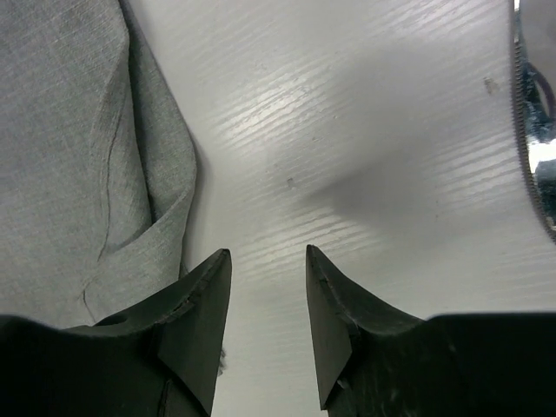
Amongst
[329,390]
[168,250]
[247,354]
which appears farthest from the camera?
[247,354]

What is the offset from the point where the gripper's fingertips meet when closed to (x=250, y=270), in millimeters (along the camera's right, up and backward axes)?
(-12, -15, -49)

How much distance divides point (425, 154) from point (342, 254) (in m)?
0.06

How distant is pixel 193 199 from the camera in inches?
7.51

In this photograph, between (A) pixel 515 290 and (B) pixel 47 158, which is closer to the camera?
(A) pixel 515 290

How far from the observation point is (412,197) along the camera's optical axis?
6.10 inches

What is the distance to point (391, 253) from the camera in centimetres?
16.8

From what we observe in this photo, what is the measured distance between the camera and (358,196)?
16.3 cm

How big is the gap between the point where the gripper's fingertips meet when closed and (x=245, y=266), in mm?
52

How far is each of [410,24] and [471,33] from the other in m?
0.02

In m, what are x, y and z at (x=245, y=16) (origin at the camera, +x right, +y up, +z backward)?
(-0.015, 0.084, -0.148)

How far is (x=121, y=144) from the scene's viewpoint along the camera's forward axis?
0.19m

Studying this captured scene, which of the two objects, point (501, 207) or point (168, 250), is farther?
point (168, 250)

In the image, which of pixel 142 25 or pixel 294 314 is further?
pixel 294 314

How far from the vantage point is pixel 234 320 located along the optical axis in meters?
0.22

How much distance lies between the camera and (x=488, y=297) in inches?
6.35

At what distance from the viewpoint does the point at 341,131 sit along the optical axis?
0.504ft

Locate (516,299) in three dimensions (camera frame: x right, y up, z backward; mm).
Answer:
(110, -41, -158)

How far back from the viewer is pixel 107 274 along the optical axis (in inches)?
8.63

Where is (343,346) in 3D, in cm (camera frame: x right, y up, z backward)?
(1.2, -2.4, -6.2)

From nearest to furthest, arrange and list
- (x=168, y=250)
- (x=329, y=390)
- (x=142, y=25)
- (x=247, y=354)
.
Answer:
(x=329, y=390), (x=142, y=25), (x=168, y=250), (x=247, y=354)

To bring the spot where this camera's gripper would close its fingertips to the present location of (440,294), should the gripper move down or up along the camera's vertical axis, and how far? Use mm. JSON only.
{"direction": "down", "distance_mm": 22}

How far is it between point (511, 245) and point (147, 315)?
15.1 centimetres

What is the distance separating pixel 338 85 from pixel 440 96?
42 millimetres

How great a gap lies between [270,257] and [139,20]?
0.14 m

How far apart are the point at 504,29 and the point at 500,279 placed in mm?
105

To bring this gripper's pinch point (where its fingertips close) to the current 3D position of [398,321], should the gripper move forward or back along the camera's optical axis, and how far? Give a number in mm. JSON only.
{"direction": "back", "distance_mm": 78}
